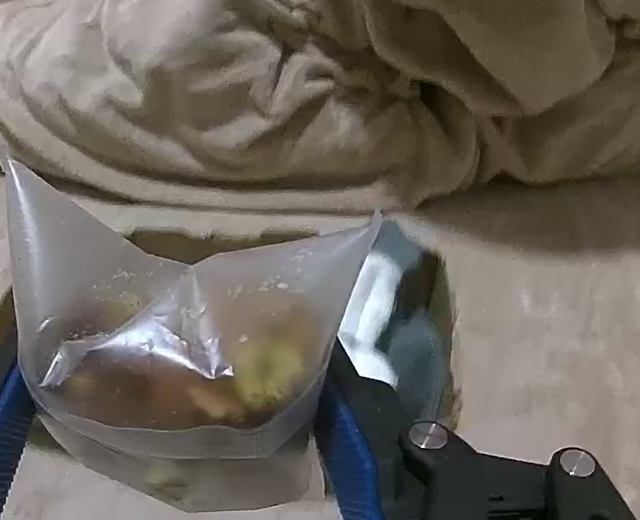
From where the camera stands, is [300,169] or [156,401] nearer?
[156,401]

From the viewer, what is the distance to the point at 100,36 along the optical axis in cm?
44.7

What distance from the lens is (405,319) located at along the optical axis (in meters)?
0.288

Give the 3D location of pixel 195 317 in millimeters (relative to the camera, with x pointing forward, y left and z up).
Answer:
(92, 21, -10)

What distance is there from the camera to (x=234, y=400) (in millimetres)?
90

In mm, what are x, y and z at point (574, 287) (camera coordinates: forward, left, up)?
(372, -194, -26)

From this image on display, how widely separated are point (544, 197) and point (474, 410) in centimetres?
24.4

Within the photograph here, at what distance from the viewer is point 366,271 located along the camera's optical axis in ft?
0.864

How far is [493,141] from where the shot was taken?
43.5cm

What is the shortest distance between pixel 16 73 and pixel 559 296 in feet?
1.785

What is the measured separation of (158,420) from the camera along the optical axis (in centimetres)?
8.8

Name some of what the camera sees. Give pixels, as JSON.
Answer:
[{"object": "box", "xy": [426, 308]}, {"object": "clear plastic bag", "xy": [179, 334]}]

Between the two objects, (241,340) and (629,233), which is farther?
(629,233)

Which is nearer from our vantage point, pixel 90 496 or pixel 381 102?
pixel 90 496

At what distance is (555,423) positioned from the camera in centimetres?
28.7

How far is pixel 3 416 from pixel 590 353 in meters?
0.344

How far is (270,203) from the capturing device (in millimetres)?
456

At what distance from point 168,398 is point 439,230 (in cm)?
36.9
